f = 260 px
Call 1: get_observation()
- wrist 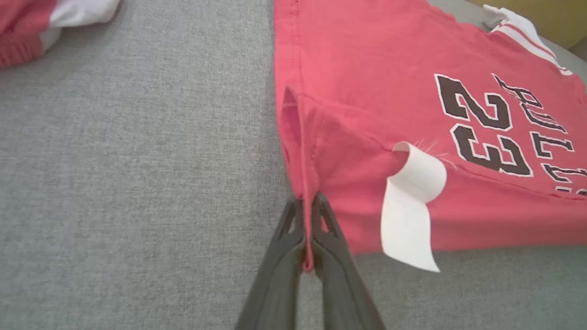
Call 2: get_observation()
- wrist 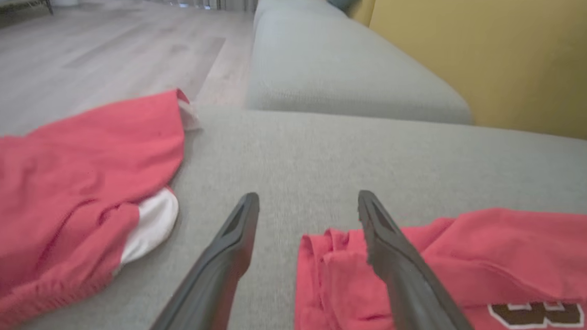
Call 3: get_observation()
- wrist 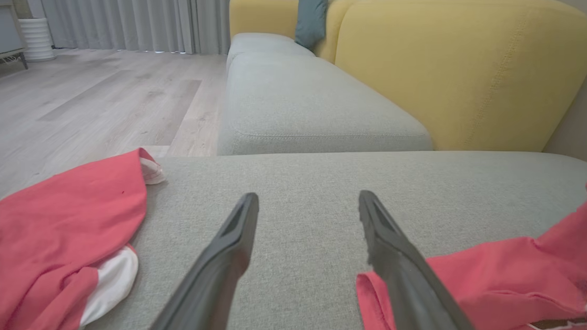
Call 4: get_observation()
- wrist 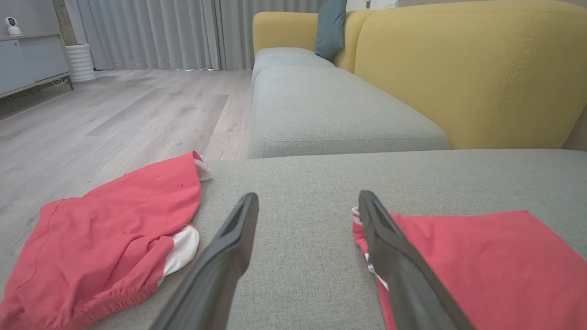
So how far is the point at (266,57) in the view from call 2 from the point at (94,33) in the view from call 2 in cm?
189 cm
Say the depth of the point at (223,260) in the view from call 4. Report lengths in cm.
7 cm
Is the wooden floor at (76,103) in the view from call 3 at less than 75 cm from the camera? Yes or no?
no
